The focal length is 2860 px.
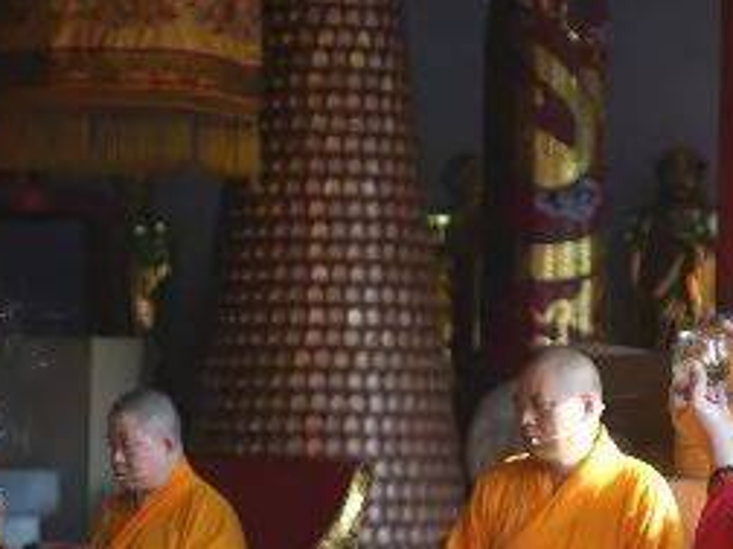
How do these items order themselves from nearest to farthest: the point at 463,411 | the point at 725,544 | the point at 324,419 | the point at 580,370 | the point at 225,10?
the point at 725,544 → the point at 580,370 → the point at 225,10 → the point at 324,419 → the point at 463,411

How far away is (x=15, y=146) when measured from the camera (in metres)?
6.99

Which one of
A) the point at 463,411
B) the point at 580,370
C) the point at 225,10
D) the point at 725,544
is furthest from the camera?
the point at 463,411

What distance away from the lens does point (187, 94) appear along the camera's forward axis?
22.9 feet

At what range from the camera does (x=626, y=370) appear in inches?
263

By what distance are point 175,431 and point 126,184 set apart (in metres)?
5.71

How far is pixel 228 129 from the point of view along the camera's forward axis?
7.21 meters

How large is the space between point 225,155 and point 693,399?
2941 mm

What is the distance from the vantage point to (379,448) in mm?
8988

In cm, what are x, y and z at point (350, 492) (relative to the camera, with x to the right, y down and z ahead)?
(-4, 61, 795)

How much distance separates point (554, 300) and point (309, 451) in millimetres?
1773

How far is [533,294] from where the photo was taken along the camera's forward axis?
410 inches

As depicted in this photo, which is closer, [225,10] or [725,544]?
[725,544]

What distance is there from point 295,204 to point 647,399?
2.57 metres

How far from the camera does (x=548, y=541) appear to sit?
233 inches

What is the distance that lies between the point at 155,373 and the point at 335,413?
223cm

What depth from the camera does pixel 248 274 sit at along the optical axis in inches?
356

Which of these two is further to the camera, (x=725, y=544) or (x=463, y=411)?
(x=463, y=411)

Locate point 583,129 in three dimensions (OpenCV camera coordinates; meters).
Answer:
(0.78, -0.52, 10.31)

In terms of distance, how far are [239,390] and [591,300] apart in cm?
187

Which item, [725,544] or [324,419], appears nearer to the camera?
[725,544]

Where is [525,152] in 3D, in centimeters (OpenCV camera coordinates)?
(57, -44, 1033)

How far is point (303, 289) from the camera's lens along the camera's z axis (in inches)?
354
